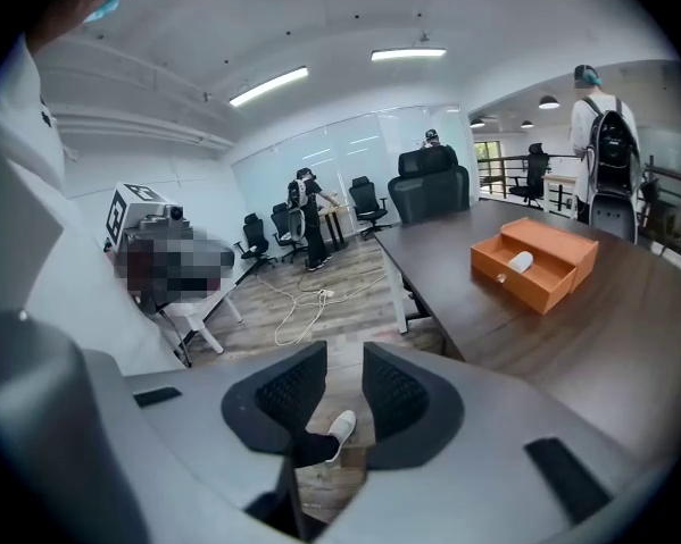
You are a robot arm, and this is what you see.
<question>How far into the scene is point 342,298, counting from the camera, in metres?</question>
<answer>about 1.821 m</answer>
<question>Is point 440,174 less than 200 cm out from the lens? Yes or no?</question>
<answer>yes</answer>
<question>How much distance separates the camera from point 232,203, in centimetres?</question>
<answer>about 320.3 cm</answer>
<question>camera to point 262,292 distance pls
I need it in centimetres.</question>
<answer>about 252.0 cm</answer>
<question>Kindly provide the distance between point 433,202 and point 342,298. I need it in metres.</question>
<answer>about 1.262 m</answer>
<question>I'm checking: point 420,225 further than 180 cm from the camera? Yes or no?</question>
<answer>no</answer>
